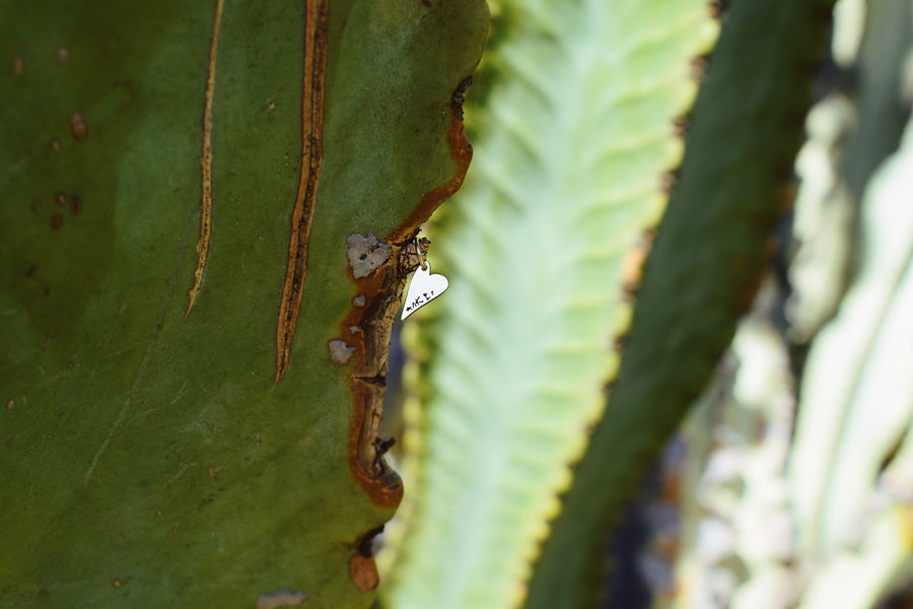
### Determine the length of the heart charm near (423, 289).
0.6 in

